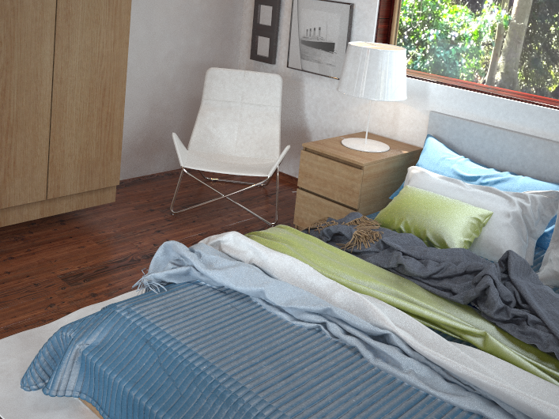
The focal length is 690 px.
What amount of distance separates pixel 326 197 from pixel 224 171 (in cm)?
59

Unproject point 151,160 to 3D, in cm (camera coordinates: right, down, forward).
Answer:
(-88, -33, 474)

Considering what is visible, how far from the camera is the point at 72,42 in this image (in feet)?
10.9

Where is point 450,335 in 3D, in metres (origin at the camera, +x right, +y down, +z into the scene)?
(0.59, 0.42, 2.56)

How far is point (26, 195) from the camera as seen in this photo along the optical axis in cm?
344

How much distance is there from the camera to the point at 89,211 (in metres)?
4.05

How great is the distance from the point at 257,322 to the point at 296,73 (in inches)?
100

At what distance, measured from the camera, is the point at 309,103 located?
4664 mm

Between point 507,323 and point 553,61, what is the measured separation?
1.79 metres

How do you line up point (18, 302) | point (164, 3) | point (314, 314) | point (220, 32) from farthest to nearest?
1. point (220, 32)
2. point (164, 3)
3. point (18, 302)
4. point (314, 314)

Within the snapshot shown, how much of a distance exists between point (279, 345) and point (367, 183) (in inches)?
61.9

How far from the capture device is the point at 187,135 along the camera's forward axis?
4910 millimetres

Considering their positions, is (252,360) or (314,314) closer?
(252,360)

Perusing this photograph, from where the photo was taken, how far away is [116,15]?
3.46 m

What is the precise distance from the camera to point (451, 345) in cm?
237

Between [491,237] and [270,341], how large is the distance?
1.31m

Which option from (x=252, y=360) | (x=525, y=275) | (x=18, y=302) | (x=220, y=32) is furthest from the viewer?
(x=220, y=32)

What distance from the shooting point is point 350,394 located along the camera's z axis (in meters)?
2.18

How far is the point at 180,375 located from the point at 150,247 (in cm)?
155

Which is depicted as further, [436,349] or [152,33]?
[152,33]

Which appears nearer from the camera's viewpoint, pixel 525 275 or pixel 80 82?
pixel 525 275

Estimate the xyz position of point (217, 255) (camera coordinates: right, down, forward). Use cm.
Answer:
(-24, 17, 273)

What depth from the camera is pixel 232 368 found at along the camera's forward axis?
2240 millimetres
